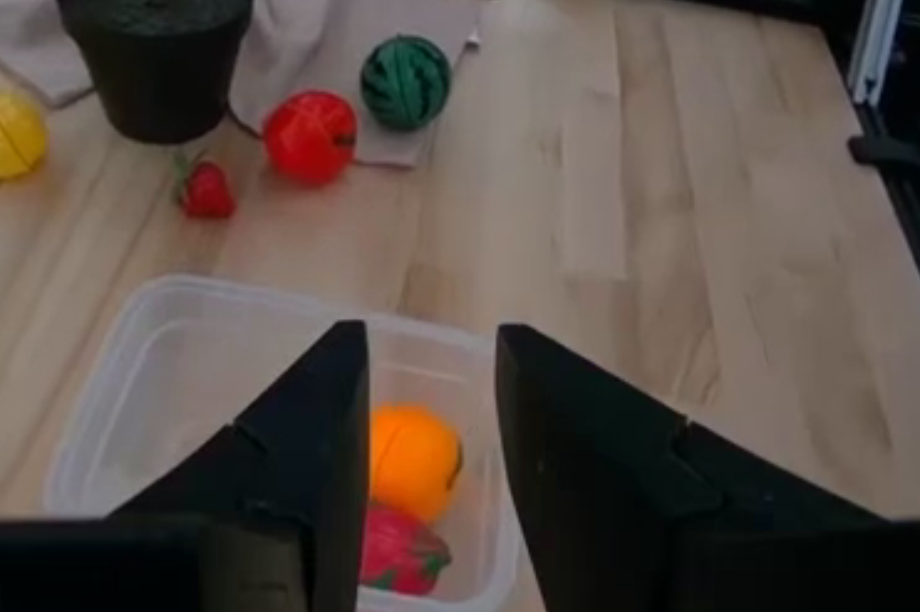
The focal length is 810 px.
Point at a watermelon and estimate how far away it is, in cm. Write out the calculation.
Position in the image: (410, 65)
Endpoints: (372, 114), (437, 49)
Size in pixels = √((437 - 372)² + (114 - 49)²) = 92 px
Real size ≈ 6.0 cm
Depth = focal length × real size / size in pixels = 810 × 6.0 / 92 = 52.8 cm
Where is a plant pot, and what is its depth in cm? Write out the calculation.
Position in the image: (154, 48)
Endpoints: (70, 37), (244, 37)
Size in pixels = 244 - 70 = 174 px
Real size ≈ 10.0 cm
Depth = focal length × real size / size in pixels = 810 × 10.0 / 174 = 46.6 cm
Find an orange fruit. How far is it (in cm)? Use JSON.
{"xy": [415, 444], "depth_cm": 35.2}
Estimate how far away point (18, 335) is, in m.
0.423
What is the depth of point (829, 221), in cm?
55.8
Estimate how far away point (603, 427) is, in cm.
7.4
